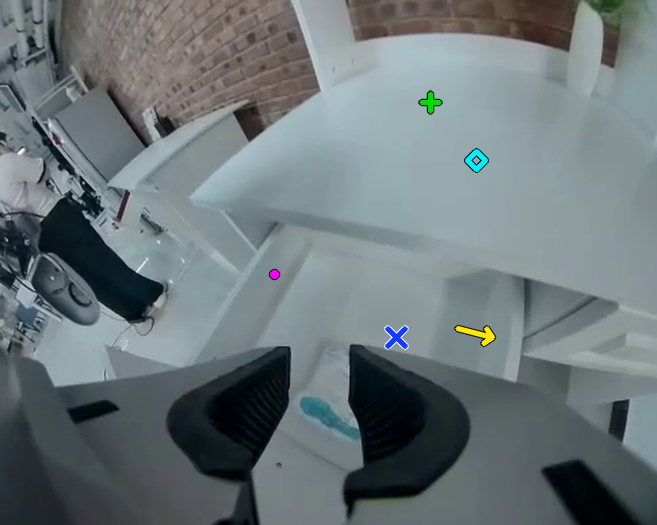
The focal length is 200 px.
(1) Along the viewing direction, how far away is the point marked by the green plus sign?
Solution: It's roughly 8.5 in from the lens.
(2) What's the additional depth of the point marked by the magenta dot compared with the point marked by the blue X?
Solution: The point marked by the magenta dot sits 2.7 in further back.
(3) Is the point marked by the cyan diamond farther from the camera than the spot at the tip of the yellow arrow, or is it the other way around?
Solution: The spot at the tip of the yellow arrow.
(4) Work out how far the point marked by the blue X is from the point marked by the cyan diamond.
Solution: Just about 8.4 in.
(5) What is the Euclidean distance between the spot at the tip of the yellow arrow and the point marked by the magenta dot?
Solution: Roughly 12.4 in.
